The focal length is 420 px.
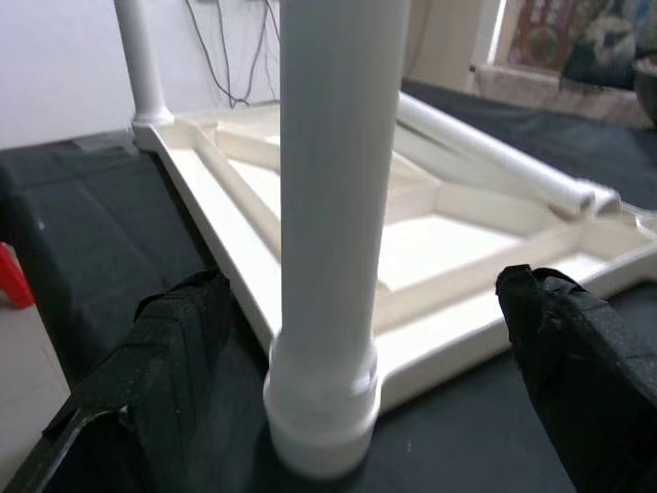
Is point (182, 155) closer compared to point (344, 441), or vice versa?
point (344, 441)

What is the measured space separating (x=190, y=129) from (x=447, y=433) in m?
0.442

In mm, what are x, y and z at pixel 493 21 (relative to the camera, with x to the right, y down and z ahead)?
(407, -554, 1041)

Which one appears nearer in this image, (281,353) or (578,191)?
(281,353)

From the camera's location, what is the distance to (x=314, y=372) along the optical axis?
0.152 m

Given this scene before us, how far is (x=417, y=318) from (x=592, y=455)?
0.557 ft

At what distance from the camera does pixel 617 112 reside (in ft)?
2.829

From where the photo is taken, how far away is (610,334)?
68 mm

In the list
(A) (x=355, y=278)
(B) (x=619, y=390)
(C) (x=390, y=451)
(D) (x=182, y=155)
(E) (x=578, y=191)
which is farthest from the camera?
(D) (x=182, y=155)

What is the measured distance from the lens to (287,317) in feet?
0.482

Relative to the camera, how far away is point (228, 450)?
18.5cm

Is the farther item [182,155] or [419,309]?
[182,155]

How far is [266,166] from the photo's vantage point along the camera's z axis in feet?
1.519

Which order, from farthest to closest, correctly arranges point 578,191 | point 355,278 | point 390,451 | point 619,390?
point 578,191, point 390,451, point 355,278, point 619,390

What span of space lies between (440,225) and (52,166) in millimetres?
417

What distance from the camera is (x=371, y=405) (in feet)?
0.561

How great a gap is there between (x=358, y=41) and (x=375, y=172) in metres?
0.034

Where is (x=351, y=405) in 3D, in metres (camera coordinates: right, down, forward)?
(0.008, 0.063, 0.160)

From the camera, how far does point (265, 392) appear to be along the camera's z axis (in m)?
0.170

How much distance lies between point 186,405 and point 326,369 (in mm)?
83

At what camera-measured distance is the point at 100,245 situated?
13.11 inches

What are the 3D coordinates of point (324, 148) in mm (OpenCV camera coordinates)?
(-2, -25, 110)

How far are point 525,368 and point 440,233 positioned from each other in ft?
0.865
